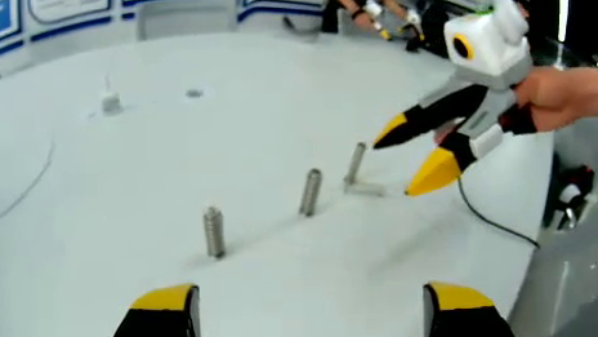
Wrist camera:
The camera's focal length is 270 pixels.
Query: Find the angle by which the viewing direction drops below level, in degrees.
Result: about 37 deg
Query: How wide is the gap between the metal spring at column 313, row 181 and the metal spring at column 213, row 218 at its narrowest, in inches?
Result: about 3.7 in
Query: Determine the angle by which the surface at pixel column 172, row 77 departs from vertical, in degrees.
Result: about 90 deg
